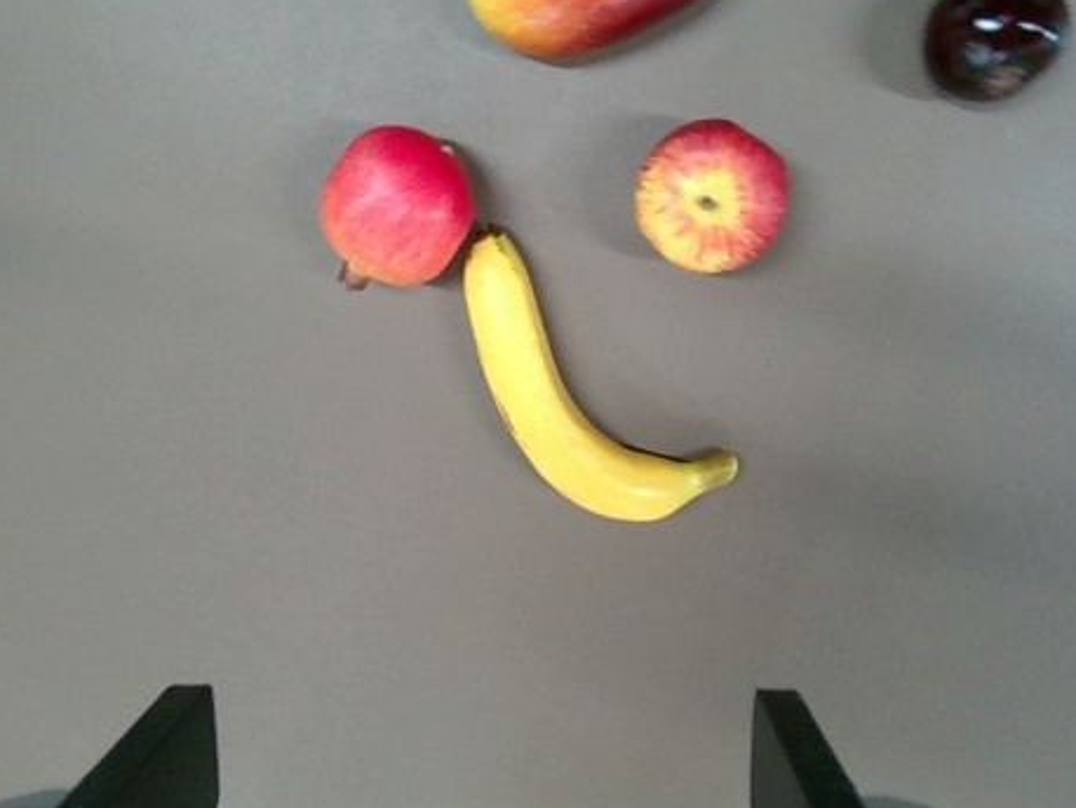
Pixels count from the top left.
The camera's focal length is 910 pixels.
Prompt: Quick one: the apple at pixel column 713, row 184 narrower than 7 in? Answer yes or no.
Response: yes

Prompt: I need the image direction: is the apple up or down from the banana in this shot?
Response: up

